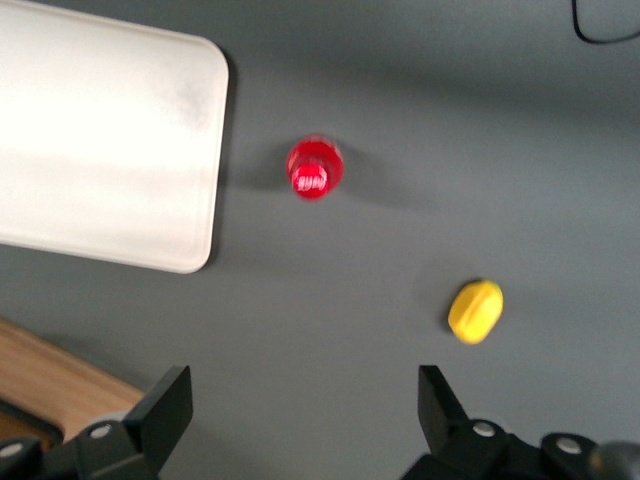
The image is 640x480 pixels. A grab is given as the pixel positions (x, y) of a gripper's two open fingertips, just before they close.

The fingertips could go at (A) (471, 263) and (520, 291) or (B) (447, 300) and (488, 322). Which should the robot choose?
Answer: B

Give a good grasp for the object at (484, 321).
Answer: [[454, 279], [503, 313]]

